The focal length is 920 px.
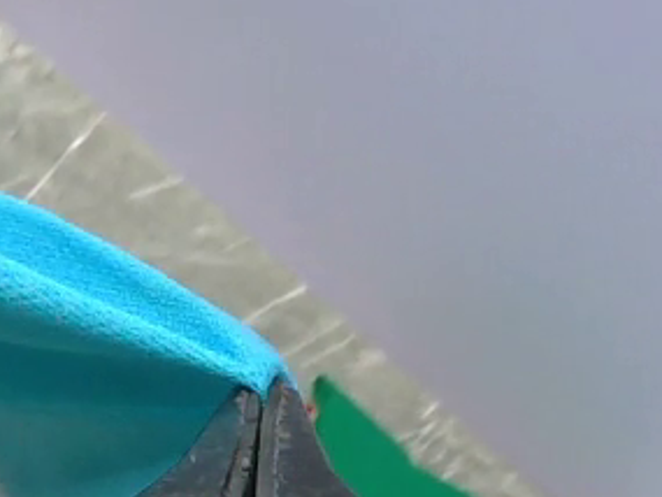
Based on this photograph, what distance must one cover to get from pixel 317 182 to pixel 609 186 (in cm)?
24.1

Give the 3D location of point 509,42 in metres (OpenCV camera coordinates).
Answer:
(0.122, -0.140, 0.637)

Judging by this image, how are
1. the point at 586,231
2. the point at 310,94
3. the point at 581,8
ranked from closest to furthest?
the point at 581,8, the point at 586,231, the point at 310,94

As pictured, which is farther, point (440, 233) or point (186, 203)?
point (186, 203)

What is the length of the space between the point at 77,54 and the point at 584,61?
0.446 m

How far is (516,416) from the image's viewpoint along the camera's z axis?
82.0cm

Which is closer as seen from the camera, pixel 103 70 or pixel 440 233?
pixel 440 233

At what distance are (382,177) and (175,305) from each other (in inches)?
23.54

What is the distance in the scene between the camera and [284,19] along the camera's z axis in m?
0.707

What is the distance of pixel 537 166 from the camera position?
678 millimetres

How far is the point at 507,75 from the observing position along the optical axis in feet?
2.136

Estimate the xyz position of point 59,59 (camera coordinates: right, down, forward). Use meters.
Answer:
(-0.248, -0.173, 0.833)

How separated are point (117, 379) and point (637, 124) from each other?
539 mm

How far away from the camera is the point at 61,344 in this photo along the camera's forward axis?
0.153 meters

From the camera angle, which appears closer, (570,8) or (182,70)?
(570,8)

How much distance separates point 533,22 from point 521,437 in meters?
0.386

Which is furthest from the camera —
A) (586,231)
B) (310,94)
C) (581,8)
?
(310,94)

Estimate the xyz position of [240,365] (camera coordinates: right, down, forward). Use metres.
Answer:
(-0.015, 0.019, 0.149)

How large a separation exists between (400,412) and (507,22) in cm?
35.9

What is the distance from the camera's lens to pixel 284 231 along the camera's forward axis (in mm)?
823

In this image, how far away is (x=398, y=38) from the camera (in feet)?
2.208

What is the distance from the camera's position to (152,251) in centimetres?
77.8

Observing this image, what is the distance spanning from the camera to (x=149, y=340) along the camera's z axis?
15.0cm
